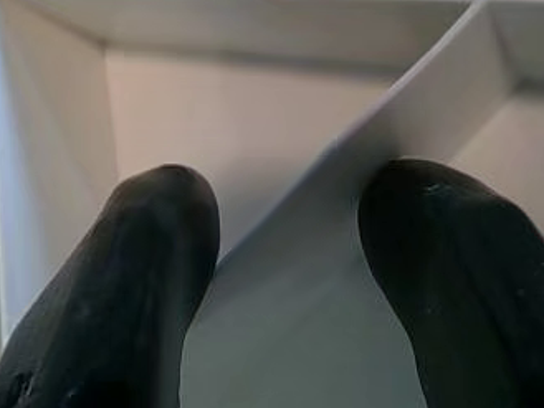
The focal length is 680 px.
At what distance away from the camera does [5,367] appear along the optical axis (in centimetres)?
6.4

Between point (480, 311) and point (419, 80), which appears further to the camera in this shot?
point (419, 80)

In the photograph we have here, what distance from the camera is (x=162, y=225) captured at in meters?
0.077

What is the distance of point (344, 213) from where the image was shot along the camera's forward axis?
0.325ft

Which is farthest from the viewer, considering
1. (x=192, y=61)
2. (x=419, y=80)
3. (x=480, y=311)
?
(x=192, y=61)

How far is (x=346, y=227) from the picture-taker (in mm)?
101

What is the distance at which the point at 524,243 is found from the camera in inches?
2.79

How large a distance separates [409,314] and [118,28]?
8.0 cm

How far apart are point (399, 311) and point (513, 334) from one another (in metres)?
0.027

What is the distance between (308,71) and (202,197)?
3.6cm

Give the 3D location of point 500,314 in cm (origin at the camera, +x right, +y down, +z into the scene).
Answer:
(2.1, 1.0, 6.6)

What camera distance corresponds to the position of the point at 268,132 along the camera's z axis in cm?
11.7

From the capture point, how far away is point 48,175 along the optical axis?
0.125 metres

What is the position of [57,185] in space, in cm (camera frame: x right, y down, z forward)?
(-4.0, -0.3, 12.5)

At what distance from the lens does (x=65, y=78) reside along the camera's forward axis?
130 millimetres

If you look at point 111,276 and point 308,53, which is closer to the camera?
point 111,276

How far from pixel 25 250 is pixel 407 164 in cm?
6.9

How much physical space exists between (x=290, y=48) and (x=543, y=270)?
0.195 ft

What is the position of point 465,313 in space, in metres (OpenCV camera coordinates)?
(0.019, 0.011, 0.070)

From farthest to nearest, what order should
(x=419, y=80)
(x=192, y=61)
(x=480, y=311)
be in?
(x=192, y=61) → (x=419, y=80) → (x=480, y=311)

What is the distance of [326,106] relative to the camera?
11.1 centimetres
